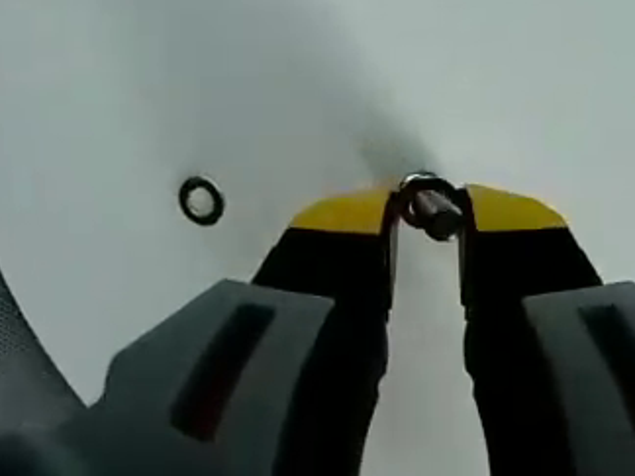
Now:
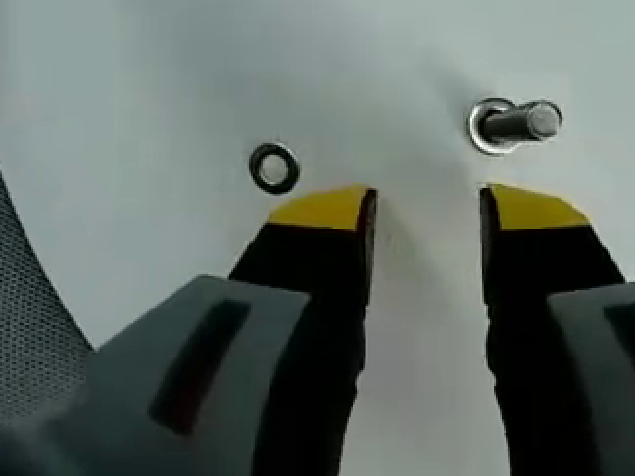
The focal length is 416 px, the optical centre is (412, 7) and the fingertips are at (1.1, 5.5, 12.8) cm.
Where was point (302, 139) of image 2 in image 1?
[234, 171]
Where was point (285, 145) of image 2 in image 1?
[211, 179]
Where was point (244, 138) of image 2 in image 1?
[179, 169]
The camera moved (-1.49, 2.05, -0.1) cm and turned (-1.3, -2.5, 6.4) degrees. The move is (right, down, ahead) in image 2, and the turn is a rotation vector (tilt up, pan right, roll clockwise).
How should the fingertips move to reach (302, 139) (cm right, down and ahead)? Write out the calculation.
Match in image 1: (234, 171)
Lens distortion: too large to triangulate
Depth by eye ≈ 14.4 cm
Right of the camera ≈ -4.0 cm
Down from the camera ≈ 4.9 cm
Offset = (right, down, depth) - fingertips = (-4.0, 4.9, 14.4) - (1.1, 5.5, 12.8) = (-5.1, -0.6, 1.6) cm
Between the fingers? no
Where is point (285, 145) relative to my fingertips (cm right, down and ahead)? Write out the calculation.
Match in image 1: (211, 179)
Lens distortion: too large to triangulate
Depth by eye ≈ 14.2 cm
Right of the camera ≈ -4.7 cm
Down from the camera ≈ 5.1 cm
Offset = (right, down, depth) - fingertips = (-4.7, 5.1, 14.2) - (1.1, 5.5, 12.8) = (-5.8, -0.4, 1.4) cm
Between the fingers? no
